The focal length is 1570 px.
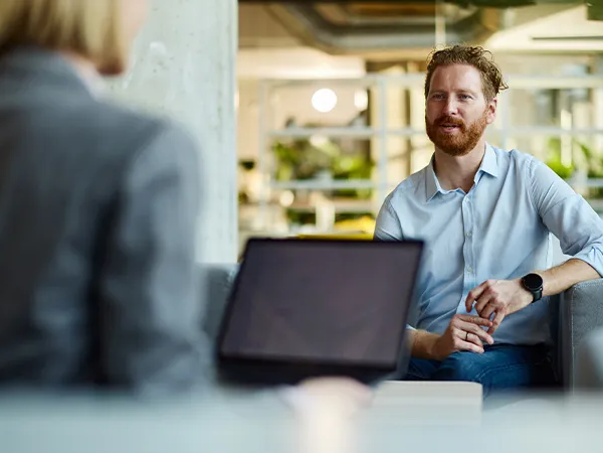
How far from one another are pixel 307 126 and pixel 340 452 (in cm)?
1754

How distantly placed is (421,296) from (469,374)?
48 centimetres

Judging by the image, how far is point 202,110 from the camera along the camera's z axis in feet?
19.8

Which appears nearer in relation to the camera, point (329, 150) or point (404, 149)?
point (329, 150)

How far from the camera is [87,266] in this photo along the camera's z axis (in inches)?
52.6

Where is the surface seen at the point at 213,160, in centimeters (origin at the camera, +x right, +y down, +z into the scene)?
(-34, -25, 603)

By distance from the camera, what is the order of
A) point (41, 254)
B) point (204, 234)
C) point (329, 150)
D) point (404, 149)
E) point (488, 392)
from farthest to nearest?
point (404, 149) → point (329, 150) → point (204, 234) → point (488, 392) → point (41, 254)

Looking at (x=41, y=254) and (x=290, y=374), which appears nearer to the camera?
(x=41, y=254)

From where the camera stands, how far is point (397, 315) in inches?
78.0

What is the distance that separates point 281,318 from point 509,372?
2.19m

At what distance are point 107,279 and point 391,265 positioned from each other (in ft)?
2.58

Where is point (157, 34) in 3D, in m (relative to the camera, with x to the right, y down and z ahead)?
(-0.55, -0.73, 5.96)

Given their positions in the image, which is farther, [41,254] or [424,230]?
[424,230]

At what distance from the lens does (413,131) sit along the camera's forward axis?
1157cm

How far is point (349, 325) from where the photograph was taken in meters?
1.97

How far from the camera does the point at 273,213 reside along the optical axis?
19641 mm

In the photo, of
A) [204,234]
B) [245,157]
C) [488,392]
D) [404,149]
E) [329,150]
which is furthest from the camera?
[245,157]

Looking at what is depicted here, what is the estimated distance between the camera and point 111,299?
4.30 feet

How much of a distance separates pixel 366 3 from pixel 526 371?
16478mm

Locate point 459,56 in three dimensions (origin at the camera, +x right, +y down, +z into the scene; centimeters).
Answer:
(47, -51, 467)

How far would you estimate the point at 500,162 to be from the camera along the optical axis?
14.9ft

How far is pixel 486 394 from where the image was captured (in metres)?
4.00

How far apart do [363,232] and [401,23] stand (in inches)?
374
